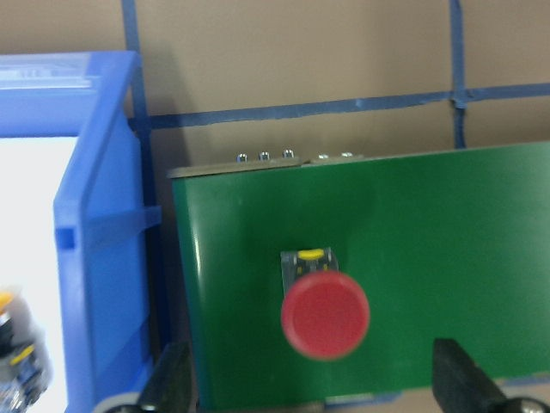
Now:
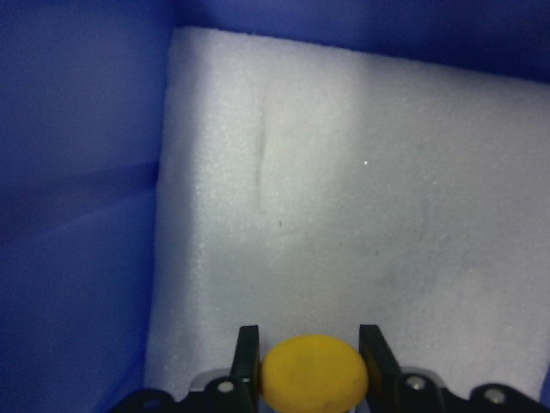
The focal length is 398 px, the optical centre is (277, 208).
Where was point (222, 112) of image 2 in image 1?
out of view
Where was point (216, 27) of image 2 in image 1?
out of view
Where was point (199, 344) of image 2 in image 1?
out of view
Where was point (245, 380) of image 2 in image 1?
on the gripper
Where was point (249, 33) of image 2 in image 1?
out of view
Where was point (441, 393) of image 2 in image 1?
on the gripper
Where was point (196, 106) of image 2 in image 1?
out of view
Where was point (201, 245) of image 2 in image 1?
out of view
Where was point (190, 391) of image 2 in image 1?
on the gripper
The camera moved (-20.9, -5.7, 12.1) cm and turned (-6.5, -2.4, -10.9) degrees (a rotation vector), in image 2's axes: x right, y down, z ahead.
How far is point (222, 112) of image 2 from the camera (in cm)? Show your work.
In image 1: out of view, so can't triangulate
Depth by eye ≈ 15.3 cm
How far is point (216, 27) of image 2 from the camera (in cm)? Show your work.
In image 1: out of view, so can't triangulate
Depth by eye ≈ 14.8 cm
